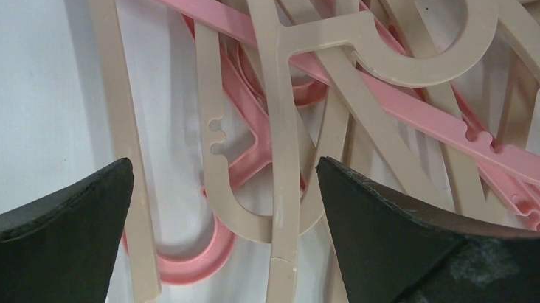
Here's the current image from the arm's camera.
distance from fingertips to the beige hook at (124, 129): 8.6 cm
